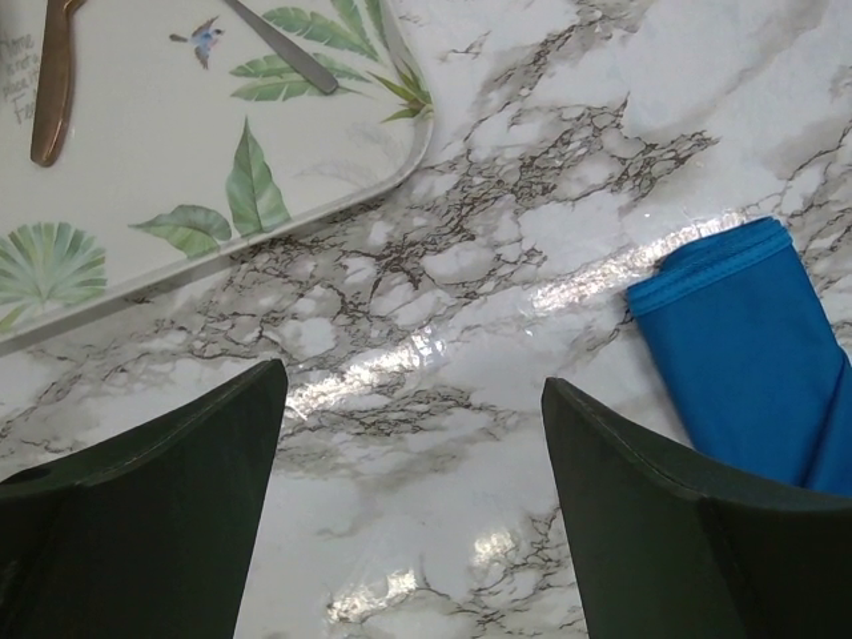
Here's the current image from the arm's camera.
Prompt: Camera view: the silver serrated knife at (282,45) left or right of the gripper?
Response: left

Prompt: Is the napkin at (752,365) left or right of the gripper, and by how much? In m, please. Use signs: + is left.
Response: -0.176

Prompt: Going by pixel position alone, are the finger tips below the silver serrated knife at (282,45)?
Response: yes

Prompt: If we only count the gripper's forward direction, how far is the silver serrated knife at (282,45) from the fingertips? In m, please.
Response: 0.239

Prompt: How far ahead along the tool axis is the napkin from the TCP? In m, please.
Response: 0.077

